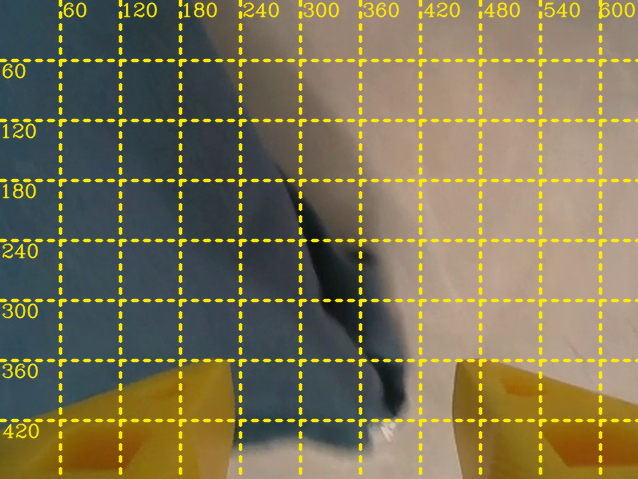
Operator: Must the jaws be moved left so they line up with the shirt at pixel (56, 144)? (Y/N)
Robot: Y
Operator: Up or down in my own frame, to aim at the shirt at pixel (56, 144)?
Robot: up
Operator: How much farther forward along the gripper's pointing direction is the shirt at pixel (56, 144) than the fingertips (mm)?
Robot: 54 mm
